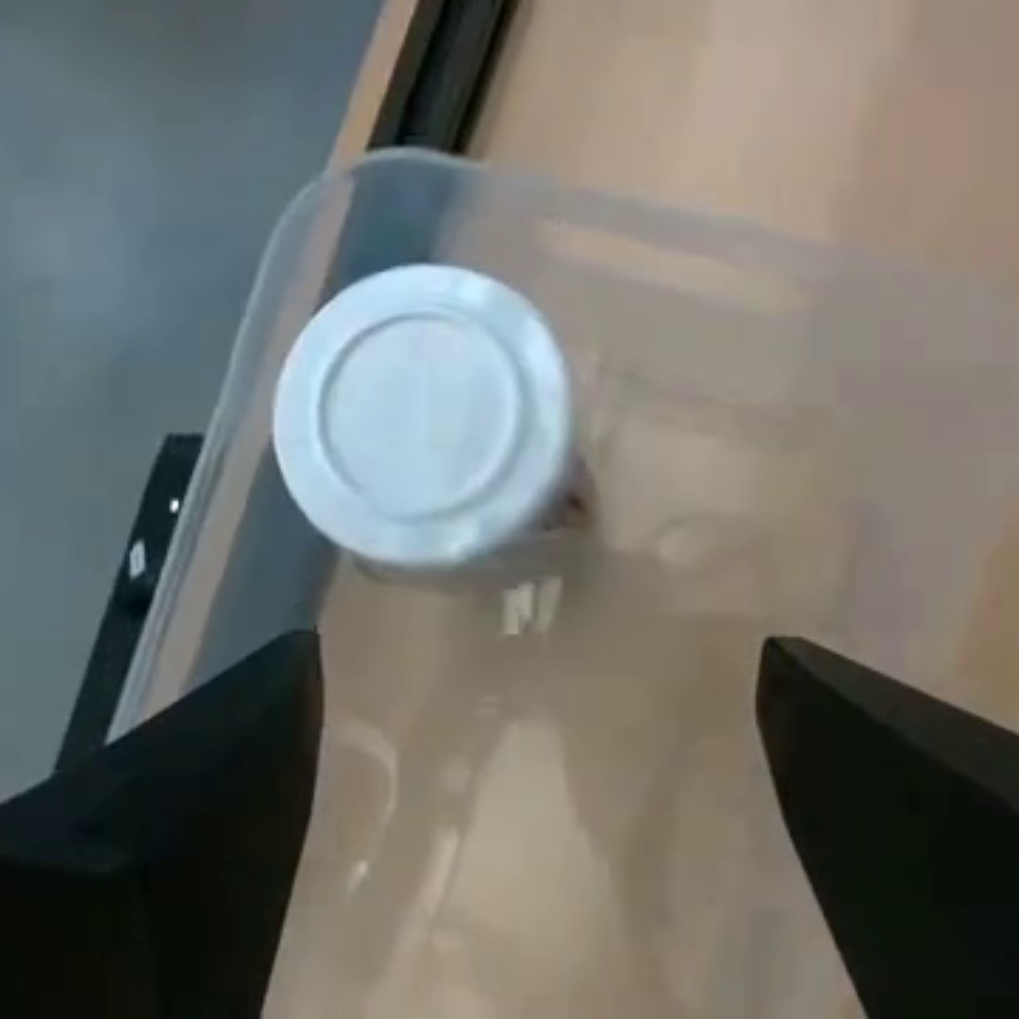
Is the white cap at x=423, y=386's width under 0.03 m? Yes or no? no
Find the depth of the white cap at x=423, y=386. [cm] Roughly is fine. Approximately 13 cm.
